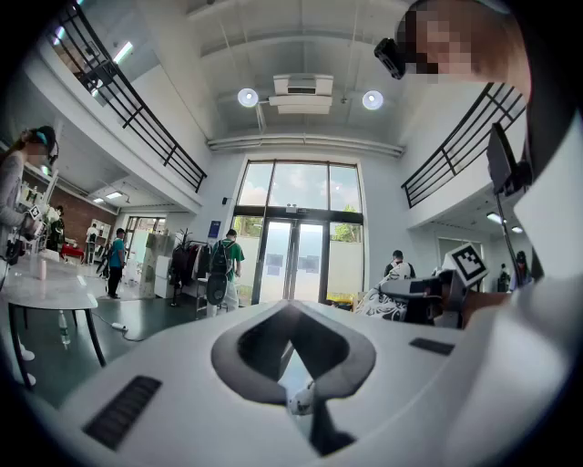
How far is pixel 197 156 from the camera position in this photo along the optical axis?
11.067ft

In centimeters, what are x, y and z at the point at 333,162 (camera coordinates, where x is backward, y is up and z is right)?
(-393.4, 224.6, 134.6)

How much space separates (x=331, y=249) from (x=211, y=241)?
117.54 inches

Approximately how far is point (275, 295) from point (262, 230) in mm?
1647

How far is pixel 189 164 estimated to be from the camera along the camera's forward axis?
312.0cm

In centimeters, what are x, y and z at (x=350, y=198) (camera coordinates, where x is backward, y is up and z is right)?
(-361.1, 100.2, 166.1)

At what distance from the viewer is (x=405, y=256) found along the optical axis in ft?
9.04

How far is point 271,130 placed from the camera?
12.804 ft

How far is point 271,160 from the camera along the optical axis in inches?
162.24

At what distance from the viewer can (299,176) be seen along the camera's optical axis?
392.0 cm

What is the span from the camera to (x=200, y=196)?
11.866 feet

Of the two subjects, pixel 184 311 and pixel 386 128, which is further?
pixel 386 128

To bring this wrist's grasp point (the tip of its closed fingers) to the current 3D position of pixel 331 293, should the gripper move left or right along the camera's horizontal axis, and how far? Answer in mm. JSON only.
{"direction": "right", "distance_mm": 915}

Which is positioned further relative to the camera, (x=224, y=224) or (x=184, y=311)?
(x=224, y=224)

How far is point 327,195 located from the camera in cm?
364.2

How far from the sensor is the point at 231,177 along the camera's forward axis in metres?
3.72

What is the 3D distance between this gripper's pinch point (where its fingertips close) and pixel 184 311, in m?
3.34

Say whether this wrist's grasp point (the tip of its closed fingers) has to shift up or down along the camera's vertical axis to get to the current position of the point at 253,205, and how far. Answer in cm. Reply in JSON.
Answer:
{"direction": "up", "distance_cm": 83.8}

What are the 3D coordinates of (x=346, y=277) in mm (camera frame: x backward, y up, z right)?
(-3022, -1033, 1308)

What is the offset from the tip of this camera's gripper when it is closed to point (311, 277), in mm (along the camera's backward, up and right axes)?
(-2986, -969, 458)

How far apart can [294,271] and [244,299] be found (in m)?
1.42

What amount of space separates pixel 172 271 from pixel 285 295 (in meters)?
2.55

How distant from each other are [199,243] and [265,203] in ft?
6.51

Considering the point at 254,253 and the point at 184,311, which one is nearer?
the point at 184,311

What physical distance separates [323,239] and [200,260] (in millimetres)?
2941
